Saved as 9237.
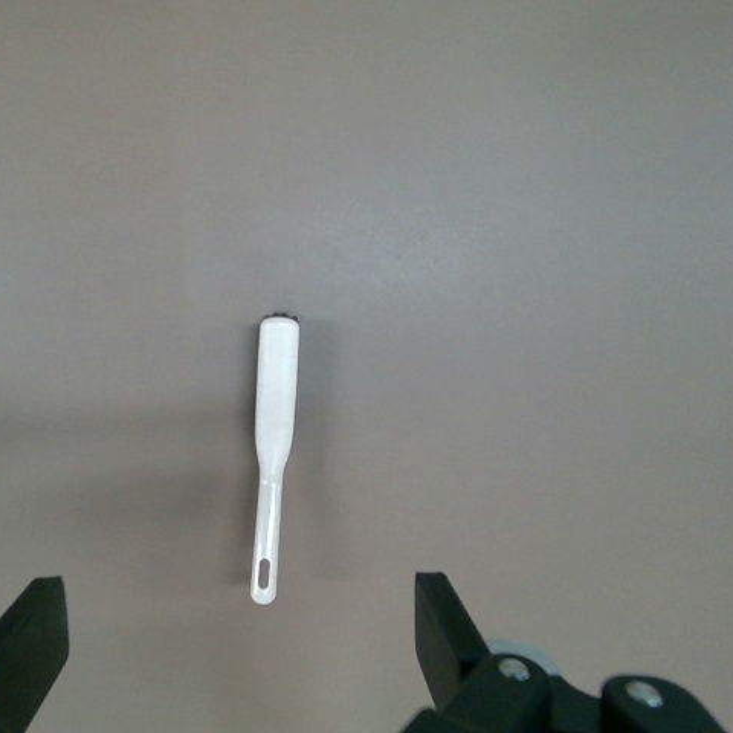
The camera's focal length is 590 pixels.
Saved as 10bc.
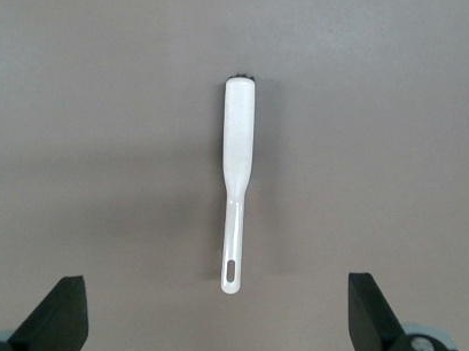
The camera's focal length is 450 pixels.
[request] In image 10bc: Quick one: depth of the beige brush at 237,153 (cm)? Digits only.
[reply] 58
